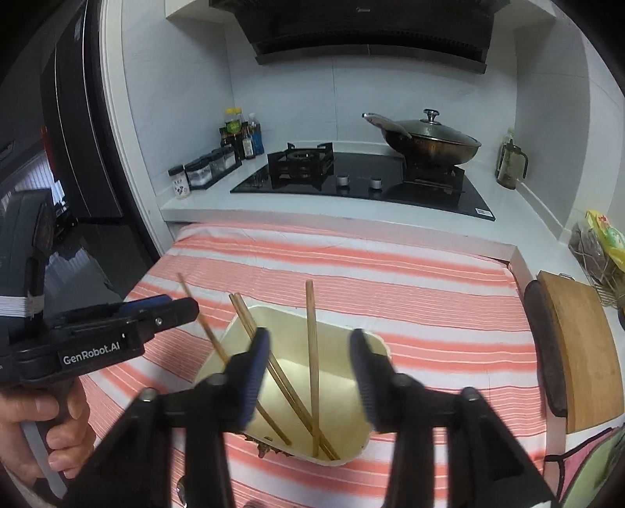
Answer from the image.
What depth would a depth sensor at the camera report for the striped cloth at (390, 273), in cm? Estimated at 44.3 cm.
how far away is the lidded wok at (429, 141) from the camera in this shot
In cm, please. I'd say 48.1 cm.
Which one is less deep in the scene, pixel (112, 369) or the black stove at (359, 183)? Pixel (112, 369) is closer.
